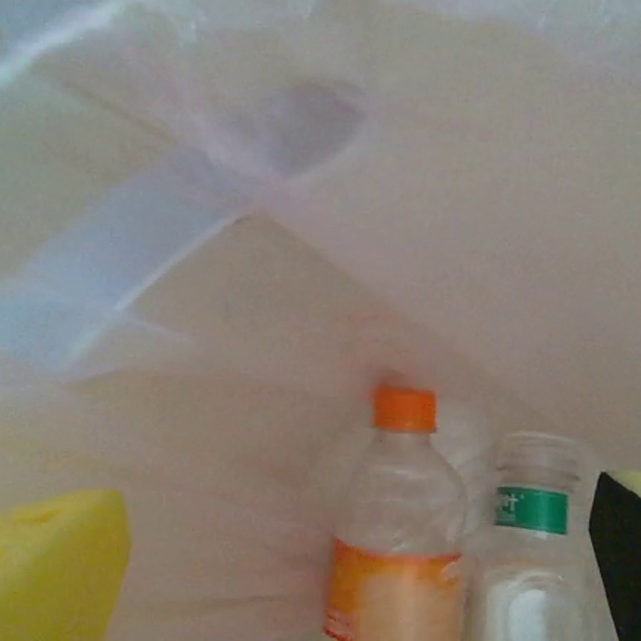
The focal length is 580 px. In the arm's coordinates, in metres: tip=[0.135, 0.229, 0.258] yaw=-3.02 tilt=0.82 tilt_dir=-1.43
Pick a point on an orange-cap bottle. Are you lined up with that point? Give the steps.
Orange-cap bottle: at (394, 588)
Going straight down, the gripper lands at: (368, 508)
Offset right in the picture: about 0.007 m
Offset up in the picture: about -0.022 m
Picture right, in the arm's axes = (cos(yaw), sin(yaw)) = (cos(-3.02), sin(-3.02)) = (-0.993, -0.121)
Picture up, in the arm's axes = (-sin(yaw), cos(yaw)) = (0.121, -0.993)
Move = offset right * picture right + offset up * picture up = 0.007 * (-0.993, -0.121) + (-0.022) * (0.121, -0.993) = (-0.010, 0.021) m
Target = tip + move = (0.135, 0.229) + (-0.010, 0.021) = (0.125, 0.250) m
Distance to move = sqrt((-0.010)^2 + 0.021^2) = 0.023 m
Lined up (within 0.02 m)? 0.023 >= 0.02, so no
